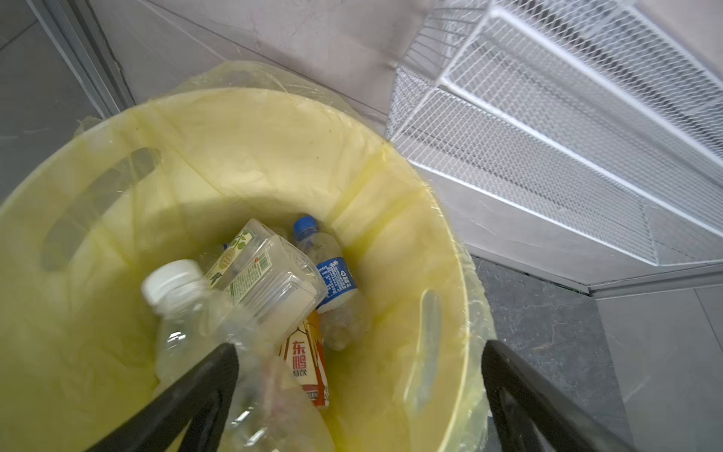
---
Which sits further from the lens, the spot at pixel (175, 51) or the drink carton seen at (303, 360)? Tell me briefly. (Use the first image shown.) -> My answer is the spot at pixel (175, 51).
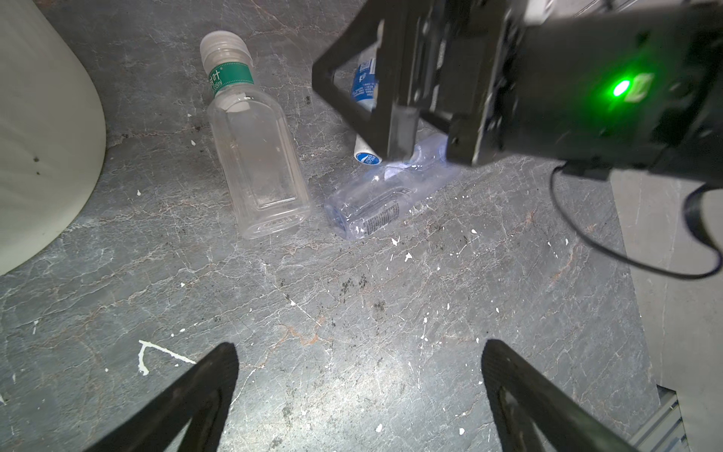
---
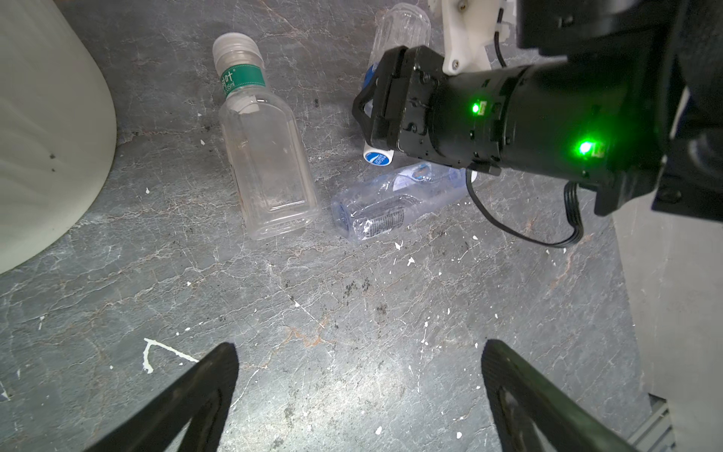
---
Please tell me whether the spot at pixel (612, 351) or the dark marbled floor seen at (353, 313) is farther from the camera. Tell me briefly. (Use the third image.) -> Farther: the spot at pixel (612, 351)
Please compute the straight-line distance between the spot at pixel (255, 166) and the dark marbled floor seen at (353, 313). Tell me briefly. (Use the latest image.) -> It comes to 16.9 cm.
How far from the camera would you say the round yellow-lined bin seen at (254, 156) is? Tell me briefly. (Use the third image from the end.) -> Roughly 23.7 cm from the viewpoint.
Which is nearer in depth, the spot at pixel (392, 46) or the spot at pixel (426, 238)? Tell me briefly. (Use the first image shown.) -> the spot at pixel (426, 238)
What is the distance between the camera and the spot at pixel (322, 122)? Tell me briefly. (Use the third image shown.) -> Approximately 28.0 cm.
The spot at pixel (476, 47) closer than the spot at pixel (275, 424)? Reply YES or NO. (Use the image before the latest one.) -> YES.
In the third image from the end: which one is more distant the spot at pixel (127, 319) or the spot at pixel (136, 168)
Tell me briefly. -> I'd go with the spot at pixel (127, 319).
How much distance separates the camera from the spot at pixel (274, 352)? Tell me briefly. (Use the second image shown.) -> 23.3 cm.
